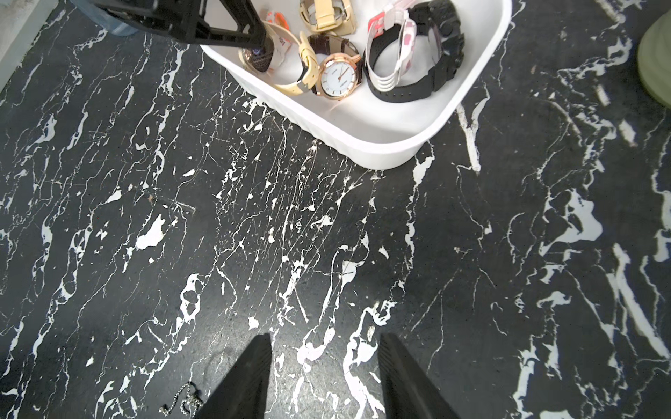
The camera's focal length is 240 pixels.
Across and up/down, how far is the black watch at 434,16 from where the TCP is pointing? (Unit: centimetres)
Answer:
right 8.7 centimetres, then up 13.6 centimetres
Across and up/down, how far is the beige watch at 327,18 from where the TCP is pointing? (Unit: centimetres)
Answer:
left 0.2 centimetres, then up 14.1 centimetres
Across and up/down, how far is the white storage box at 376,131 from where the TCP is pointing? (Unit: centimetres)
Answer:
right 4.6 centimetres, then up 5.0 centimetres
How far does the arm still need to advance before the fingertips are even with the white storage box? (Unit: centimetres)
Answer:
17.6 centimetres
